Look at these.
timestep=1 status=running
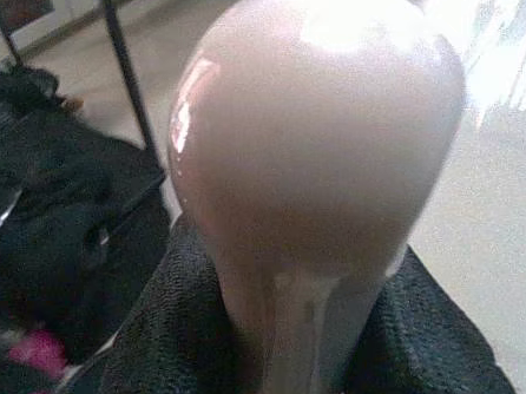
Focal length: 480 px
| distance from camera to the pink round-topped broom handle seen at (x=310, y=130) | 2.3 in. |
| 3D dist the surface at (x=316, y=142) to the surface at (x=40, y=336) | 30.1 in. |
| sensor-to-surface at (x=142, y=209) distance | 32.0 in. |
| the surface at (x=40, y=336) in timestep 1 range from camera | 27.9 in. |
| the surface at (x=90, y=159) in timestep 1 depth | 34.0 in. |
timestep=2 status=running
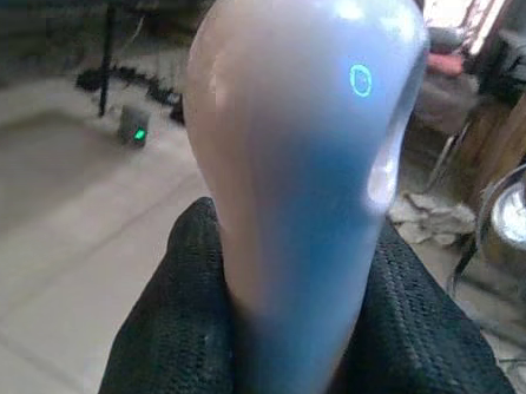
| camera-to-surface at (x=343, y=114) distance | 2.2 in. |
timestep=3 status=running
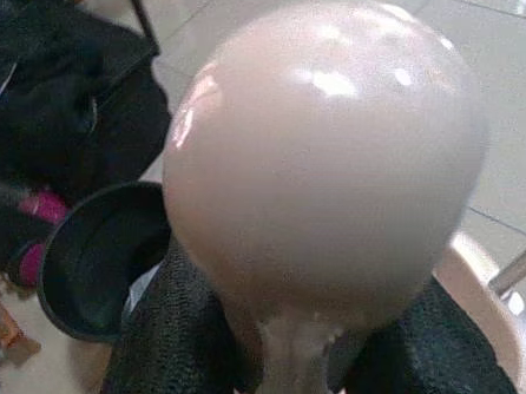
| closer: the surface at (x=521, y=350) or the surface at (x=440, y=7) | The surface at (x=521, y=350). |
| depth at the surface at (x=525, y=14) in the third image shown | 42.4 in. |
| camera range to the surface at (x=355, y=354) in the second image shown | 2.6 in. |
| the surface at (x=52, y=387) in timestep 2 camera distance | 32.8 in. |
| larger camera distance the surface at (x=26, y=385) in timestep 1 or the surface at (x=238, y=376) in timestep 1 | The surface at (x=26, y=385) in timestep 1. |
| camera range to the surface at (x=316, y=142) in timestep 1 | 2.3 in. |
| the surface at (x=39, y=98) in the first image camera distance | 40.7 in. |
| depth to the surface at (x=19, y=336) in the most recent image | 31.8 in. |
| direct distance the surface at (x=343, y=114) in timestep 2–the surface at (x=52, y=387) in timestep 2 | 36.6 in. |
